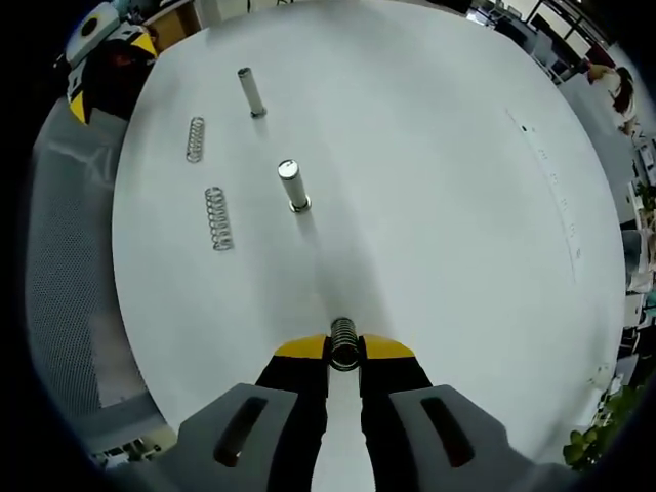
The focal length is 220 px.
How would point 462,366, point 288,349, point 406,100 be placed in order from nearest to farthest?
point 288,349 → point 462,366 → point 406,100

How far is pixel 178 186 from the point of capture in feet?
0.538

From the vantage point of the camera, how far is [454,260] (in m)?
0.162

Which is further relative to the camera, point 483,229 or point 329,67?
point 329,67

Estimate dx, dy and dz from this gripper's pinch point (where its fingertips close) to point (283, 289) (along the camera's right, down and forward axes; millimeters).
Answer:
(-44, -26, 27)

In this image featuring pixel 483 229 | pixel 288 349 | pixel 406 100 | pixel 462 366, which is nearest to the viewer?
pixel 288 349

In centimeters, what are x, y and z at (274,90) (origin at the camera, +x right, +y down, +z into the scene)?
(-6.9, -16.4, 18.9)

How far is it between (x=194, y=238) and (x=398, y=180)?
18.1 centimetres

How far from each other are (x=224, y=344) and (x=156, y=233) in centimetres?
12.5

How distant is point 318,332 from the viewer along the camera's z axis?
14.8cm

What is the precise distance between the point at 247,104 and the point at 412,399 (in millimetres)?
265

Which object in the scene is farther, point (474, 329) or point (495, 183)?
point (495, 183)

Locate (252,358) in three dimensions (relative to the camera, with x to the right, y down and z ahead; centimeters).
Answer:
(-6.6, 9.2, 14.0)

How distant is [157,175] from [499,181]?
371 millimetres

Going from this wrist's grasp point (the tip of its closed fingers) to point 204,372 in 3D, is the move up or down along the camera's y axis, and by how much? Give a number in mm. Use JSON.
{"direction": "down", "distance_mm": 52}

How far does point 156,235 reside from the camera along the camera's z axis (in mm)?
154

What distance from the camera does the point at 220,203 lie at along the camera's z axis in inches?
6.38

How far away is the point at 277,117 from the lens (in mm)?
181

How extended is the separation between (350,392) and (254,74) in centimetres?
34.8

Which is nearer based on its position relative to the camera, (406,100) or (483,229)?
(483,229)

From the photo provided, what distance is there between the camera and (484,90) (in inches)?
8.48

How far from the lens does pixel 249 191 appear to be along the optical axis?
16.5cm

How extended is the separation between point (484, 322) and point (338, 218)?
0.161m

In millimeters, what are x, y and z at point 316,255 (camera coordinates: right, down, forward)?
(-16, 11, 158)

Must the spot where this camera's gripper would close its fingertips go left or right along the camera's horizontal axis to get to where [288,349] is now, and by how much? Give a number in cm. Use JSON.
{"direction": "left", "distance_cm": 2.7}

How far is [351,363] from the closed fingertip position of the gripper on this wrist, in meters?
0.026

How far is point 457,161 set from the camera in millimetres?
181
